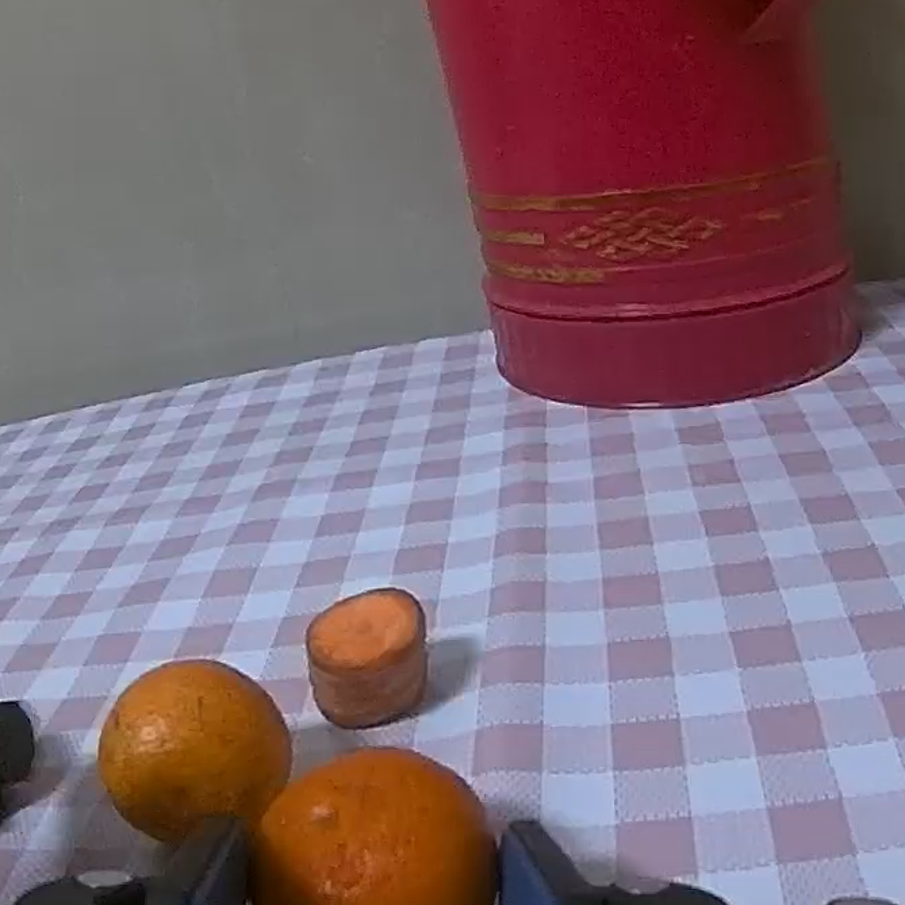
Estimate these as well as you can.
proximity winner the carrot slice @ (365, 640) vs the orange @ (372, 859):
The orange.
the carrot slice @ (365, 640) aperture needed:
2.6cm.
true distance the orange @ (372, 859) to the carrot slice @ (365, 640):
9.3cm.
